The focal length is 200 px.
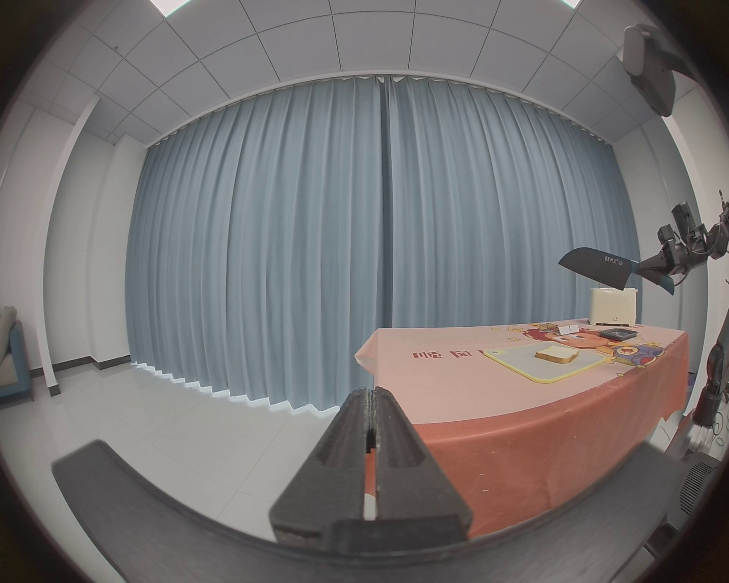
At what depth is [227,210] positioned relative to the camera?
130.2 cm

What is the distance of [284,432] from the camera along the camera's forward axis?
105.8 centimetres

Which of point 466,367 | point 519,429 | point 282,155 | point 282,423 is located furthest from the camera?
point 282,155

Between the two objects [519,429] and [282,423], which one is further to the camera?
[282,423]

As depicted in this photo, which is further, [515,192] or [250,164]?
[250,164]

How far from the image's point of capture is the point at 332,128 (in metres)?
1.245

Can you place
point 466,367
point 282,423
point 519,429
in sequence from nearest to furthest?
1. point 519,429
2. point 466,367
3. point 282,423

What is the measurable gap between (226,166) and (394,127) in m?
1.431

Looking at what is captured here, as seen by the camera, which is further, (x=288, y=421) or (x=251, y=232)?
(x=251, y=232)

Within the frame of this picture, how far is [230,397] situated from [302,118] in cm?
241.1

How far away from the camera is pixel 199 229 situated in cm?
132.1

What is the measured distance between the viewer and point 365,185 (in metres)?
1.229

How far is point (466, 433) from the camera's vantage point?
16.6 centimetres

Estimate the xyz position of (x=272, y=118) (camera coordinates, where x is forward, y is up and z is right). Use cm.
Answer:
(128.9, 152.8, -81.8)

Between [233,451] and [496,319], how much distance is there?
1848 mm

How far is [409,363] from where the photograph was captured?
0.382 m

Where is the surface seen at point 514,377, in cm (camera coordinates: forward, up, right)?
(27.3, -14.8, 25.7)

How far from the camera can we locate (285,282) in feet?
4.238

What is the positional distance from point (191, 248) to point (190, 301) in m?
0.446

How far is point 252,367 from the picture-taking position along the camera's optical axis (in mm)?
1323

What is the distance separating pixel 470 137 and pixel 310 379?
7.297 ft

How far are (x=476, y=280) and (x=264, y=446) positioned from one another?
168.9 cm

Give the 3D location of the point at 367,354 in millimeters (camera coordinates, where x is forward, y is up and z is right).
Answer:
(718, -237, 10)
